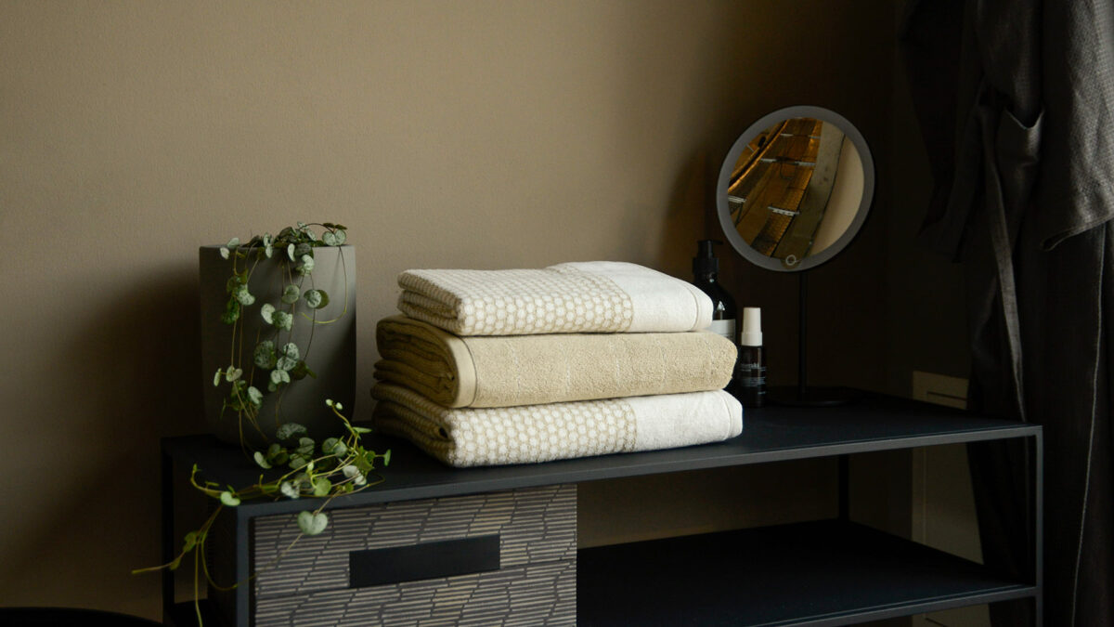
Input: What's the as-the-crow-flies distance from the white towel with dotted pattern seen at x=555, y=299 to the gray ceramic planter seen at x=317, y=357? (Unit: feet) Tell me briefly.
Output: ~0.8 ft
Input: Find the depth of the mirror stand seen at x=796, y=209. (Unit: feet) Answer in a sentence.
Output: It's roughly 6.0 ft from the lens.
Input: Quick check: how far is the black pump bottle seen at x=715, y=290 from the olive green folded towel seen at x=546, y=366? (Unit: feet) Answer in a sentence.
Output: I'd say 1.2 ft.
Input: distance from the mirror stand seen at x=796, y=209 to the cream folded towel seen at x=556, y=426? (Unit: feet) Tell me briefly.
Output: Estimated: 1.7 ft.
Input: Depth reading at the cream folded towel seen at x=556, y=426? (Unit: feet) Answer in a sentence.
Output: I'd say 4.9 ft.
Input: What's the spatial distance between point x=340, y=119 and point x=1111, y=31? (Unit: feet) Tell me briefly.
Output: Straight line: 2.8 ft.
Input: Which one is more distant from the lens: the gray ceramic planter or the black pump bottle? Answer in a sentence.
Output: The black pump bottle is further away.
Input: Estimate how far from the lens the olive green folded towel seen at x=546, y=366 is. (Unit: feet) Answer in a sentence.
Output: It's about 4.9 ft away.
